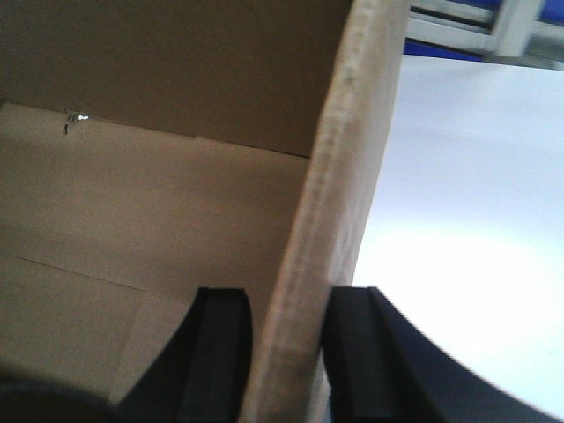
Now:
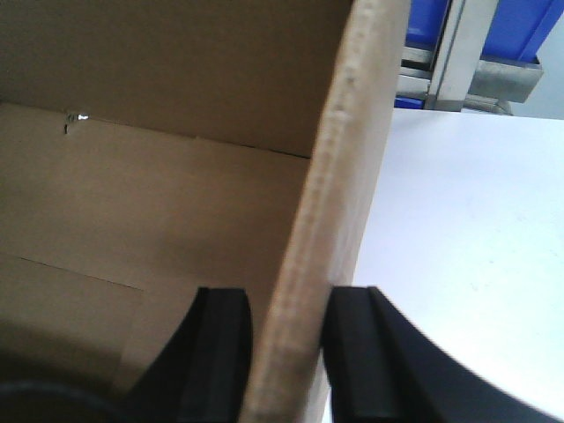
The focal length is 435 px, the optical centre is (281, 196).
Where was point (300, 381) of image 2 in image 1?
on the gripper
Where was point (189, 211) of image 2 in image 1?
[195, 214]
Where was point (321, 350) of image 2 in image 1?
on the gripper
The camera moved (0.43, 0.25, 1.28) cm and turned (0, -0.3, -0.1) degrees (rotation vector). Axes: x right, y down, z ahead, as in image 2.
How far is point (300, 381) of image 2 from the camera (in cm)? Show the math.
Match in image 1: it moves with the camera, so can't triangulate
Depth by eye ≈ 8.2 cm
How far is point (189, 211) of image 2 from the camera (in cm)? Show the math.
Match in image 1: (195, 214)
Lens distortion: small
With the camera's turn undone = (195, 214) rotated by (0, 0.3, 0.1) degrees = (197, 214)
Disparity in x = 197 − 189 = 8 px, too small to triangulate
Depth by eye ≈ 34.1 cm
